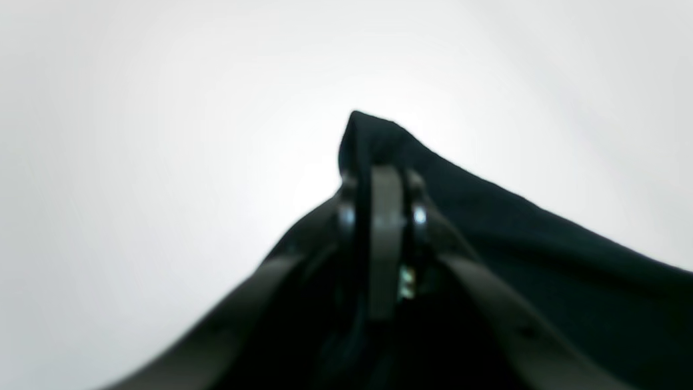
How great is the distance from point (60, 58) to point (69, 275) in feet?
0.249

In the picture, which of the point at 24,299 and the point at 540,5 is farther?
the point at 540,5

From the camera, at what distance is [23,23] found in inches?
5.37

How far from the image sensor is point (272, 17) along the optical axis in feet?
0.480

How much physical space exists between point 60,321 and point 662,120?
23.2 cm

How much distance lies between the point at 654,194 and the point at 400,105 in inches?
4.26

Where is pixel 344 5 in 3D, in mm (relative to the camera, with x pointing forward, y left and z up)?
(151, 1, 76)

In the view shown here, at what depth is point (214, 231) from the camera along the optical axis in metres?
0.119

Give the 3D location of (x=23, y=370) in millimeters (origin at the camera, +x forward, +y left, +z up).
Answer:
(102, 89, -49)

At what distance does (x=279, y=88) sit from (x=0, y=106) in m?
0.090

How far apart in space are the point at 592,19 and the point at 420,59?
0.286 ft

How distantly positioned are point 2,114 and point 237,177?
0.256 feet

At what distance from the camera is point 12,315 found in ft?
0.351

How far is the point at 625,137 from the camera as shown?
143mm

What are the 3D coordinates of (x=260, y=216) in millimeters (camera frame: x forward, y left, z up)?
(122, 28, -7)

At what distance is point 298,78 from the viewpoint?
140 millimetres

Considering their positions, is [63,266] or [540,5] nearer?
[63,266]

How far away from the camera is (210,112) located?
0.434 feet

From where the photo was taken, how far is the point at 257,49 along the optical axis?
0.464 feet

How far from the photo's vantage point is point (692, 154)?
0.470ft
